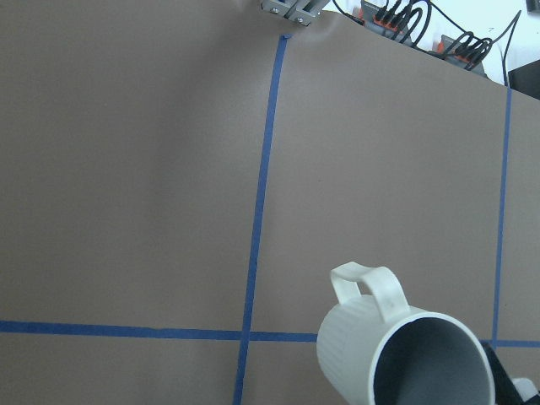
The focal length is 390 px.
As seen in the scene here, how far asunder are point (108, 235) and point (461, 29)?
0.693m

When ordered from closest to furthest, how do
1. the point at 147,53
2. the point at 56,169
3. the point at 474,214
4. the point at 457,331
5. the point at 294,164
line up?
the point at 457,331 → the point at 56,169 → the point at 147,53 → the point at 294,164 → the point at 474,214

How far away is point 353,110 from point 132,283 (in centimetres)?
33.4

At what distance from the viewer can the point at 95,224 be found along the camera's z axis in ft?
1.231

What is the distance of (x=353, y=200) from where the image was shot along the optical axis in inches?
19.47

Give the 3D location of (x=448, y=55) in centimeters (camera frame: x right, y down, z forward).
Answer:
(30.2, -25.4, 66.6)

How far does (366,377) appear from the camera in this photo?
23.3 cm

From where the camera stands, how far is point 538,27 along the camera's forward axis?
0.836 metres

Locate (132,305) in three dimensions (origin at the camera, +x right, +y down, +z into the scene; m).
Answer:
(-0.134, 0.098, 0.383)

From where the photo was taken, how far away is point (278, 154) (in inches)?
17.98

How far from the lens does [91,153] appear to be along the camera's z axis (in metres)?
0.378

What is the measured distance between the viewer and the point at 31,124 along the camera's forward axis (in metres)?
0.359

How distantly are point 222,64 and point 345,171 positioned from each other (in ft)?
0.639

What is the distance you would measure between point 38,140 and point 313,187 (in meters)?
0.291

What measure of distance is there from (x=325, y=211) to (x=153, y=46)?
26.4 centimetres

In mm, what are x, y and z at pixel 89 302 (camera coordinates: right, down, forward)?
(-170, 92, 368)

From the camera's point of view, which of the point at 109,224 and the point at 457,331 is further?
the point at 109,224

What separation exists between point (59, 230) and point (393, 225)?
0.389 meters

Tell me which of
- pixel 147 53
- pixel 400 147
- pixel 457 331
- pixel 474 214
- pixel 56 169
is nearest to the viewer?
pixel 457 331

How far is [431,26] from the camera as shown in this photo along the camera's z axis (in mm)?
698

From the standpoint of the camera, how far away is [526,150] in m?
0.633

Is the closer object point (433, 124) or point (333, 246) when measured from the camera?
point (333, 246)

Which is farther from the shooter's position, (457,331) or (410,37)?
(410,37)
